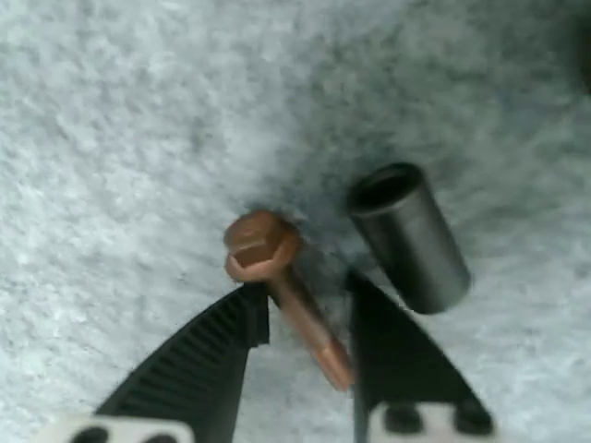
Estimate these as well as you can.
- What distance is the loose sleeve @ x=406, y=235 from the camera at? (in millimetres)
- Roughly 90 millimetres from the viewpoint.
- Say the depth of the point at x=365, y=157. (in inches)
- Somewhere near 3.9 inches.
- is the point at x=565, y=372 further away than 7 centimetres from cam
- Yes.
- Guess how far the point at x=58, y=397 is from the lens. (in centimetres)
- 18.0 centimetres, roughly.
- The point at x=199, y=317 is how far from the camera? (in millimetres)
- It's roughly 109 millimetres from the lens.
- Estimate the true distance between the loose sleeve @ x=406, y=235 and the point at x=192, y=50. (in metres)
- Approximately 0.061 metres.
